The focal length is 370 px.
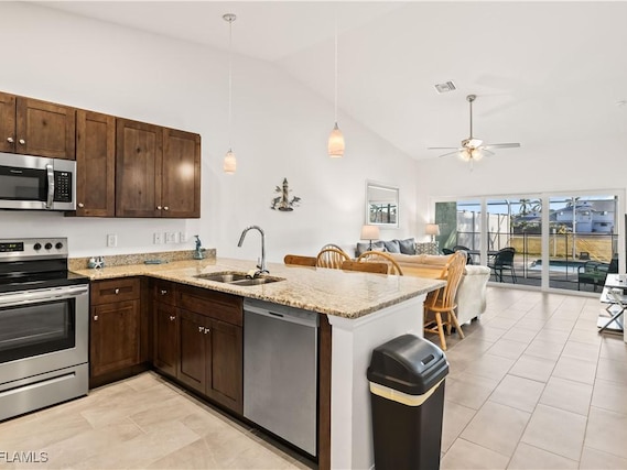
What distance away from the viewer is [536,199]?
7.32 m

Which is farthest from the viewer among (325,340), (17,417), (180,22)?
(180,22)

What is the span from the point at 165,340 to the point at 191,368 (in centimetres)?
43

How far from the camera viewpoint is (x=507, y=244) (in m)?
7.75

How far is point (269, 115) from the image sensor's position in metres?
5.27

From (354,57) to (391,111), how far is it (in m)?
1.74

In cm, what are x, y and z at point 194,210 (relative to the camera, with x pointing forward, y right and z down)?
(395, -126, -26)

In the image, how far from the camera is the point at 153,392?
294 centimetres

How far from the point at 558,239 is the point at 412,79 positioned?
450cm

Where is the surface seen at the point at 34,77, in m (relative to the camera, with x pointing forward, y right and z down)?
(3.19, -2.36, -1.34)

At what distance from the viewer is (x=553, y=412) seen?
2.57 m

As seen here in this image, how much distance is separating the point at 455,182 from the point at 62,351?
7903 mm

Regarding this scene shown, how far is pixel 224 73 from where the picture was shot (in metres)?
4.62

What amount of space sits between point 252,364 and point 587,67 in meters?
5.22

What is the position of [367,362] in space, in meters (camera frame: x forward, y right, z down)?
(1.85, 0.27, 0.65)

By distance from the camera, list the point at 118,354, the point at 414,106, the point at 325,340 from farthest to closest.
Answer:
the point at 414,106, the point at 118,354, the point at 325,340

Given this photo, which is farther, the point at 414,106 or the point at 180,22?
the point at 414,106

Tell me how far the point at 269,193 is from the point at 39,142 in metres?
2.81

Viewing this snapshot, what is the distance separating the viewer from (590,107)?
5.49 meters

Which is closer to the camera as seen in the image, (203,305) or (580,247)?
(203,305)

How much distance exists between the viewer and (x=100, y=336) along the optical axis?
296cm

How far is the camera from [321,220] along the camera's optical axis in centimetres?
621

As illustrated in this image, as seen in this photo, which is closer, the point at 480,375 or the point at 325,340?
the point at 325,340
